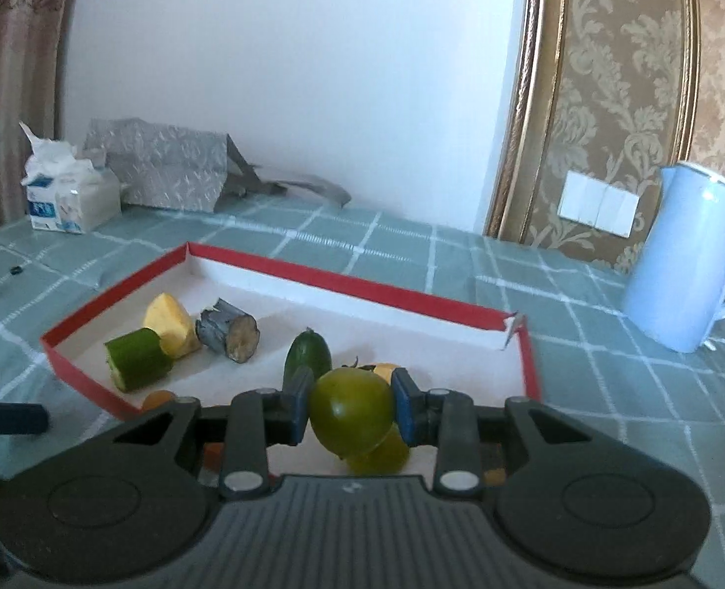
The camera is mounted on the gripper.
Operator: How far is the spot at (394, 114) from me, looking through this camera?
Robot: Close to 672 millimetres.
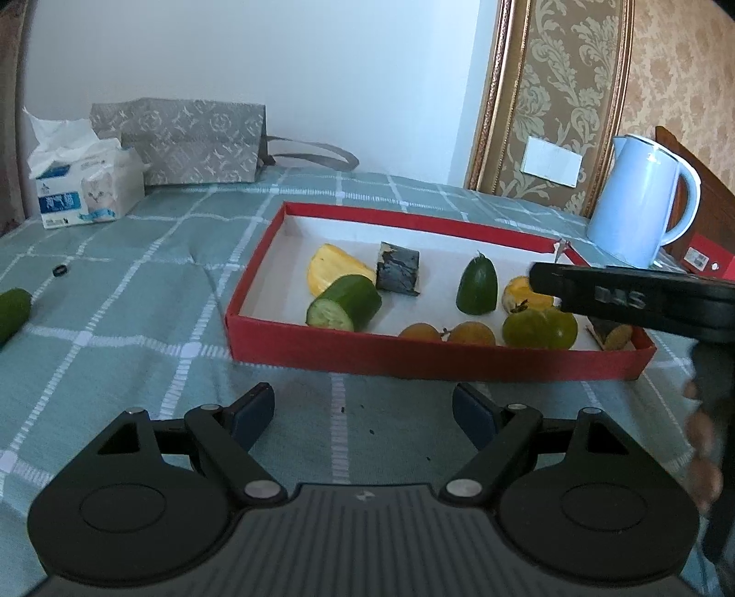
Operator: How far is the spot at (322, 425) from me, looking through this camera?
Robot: Close to 165 millimetres.
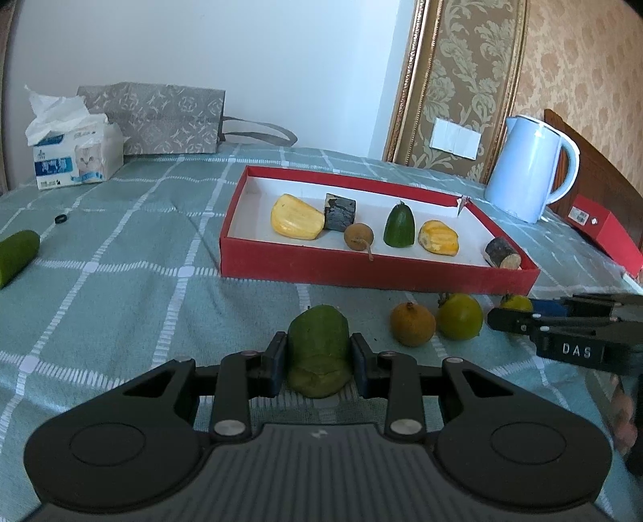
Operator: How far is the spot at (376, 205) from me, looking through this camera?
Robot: Close to 393 millimetres.
